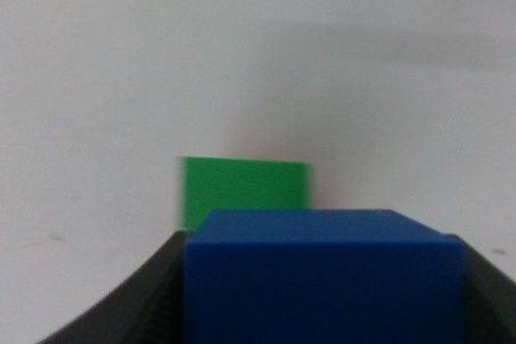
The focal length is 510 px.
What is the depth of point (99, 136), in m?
0.30
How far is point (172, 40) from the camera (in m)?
0.32
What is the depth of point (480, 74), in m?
0.32
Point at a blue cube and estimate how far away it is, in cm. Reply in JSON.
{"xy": [303, 276], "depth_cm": 11.0}
